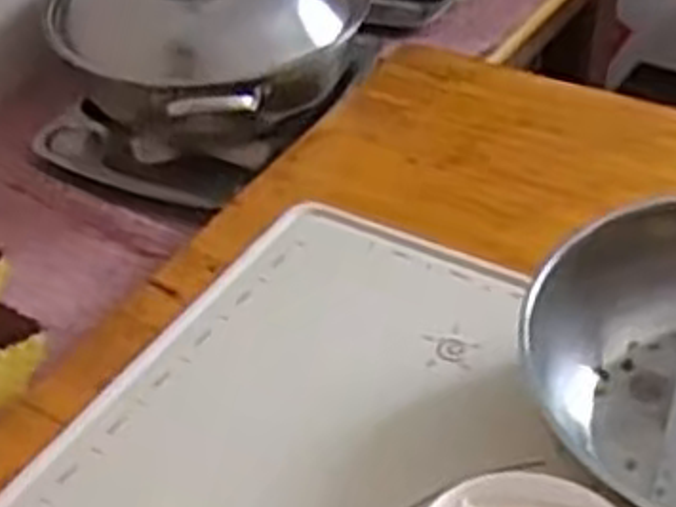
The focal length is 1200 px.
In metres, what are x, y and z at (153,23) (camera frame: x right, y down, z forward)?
(-0.175, -0.216, 1.135)

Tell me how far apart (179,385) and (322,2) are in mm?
476

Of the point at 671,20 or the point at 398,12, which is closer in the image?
the point at 398,12

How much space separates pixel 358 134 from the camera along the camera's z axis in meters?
1.067

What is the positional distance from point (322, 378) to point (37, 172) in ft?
1.442

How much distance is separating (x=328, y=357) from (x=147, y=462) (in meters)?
0.153

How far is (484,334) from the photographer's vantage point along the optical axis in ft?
2.813

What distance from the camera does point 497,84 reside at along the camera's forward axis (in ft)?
3.740

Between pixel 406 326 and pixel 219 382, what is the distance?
0.142 m

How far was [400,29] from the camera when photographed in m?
1.332

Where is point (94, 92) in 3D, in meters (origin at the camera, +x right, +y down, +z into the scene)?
(-0.251, -0.165, 1.230)

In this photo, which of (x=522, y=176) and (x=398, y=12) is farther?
(x=398, y=12)

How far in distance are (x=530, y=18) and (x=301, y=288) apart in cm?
58.3

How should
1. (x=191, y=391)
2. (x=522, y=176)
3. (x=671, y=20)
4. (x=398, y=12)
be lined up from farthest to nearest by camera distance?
(x=671, y=20)
(x=398, y=12)
(x=522, y=176)
(x=191, y=391)

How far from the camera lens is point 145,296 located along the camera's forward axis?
893 mm

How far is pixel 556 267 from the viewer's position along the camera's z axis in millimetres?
797

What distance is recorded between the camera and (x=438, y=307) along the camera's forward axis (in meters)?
0.888

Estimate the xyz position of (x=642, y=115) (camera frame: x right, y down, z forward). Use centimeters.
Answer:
(26.6, -12.0, 107.6)

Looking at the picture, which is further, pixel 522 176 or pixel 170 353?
pixel 522 176

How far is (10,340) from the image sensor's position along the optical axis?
980 millimetres

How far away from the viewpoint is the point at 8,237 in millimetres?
1075

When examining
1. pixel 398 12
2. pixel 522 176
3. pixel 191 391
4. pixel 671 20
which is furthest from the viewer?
pixel 671 20

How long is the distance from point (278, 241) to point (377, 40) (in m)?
0.418
